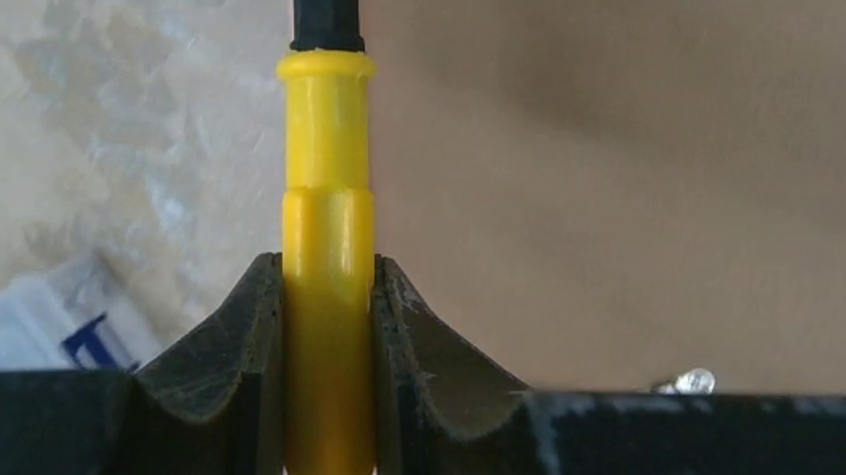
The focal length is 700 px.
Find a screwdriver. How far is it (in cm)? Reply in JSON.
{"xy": [326, 68], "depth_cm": 12.7}
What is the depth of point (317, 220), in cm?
12.3
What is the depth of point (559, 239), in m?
0.206
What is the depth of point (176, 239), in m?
0.277
